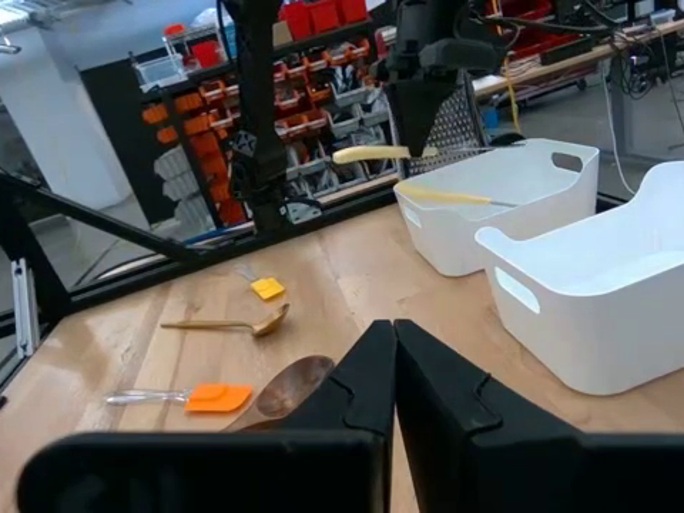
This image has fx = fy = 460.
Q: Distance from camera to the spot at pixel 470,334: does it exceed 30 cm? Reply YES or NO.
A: YES
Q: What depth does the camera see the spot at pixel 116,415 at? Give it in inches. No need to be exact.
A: ~17 in
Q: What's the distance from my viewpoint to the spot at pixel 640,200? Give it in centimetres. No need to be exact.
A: ~39 cm
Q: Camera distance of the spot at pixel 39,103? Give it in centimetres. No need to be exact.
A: ~447 cm
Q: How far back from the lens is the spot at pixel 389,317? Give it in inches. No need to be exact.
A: ~18 in
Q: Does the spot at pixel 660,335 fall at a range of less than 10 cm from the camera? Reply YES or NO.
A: NO
